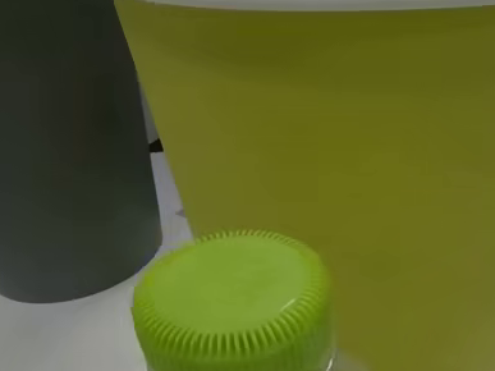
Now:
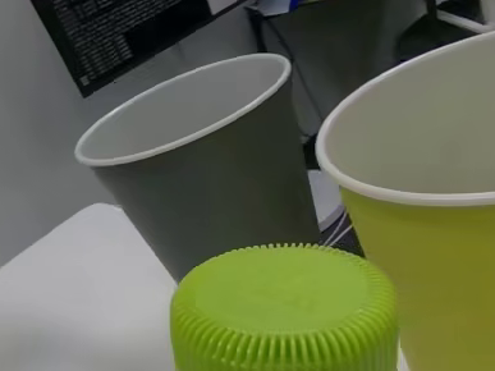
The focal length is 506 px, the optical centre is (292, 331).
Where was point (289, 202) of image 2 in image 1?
[104, 116]
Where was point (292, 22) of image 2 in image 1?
out of view
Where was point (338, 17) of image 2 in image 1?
hidden
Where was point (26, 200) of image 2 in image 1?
out of view
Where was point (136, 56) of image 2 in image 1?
out of view
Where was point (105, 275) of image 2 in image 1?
out of view
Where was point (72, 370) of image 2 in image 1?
out of view
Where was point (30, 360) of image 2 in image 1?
out of view
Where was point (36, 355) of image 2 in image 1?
out of view
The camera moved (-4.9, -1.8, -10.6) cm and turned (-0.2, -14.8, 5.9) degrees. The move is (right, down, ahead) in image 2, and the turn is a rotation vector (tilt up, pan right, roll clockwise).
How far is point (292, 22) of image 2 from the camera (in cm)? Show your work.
Same point in image 1: out of view, so can't triangulate
Depth by eye ≈ 244.6 cm
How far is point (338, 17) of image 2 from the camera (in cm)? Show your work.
Same point in image 1: hidden, so can't triangulate
Depth by eye ≈ 268.2 cm
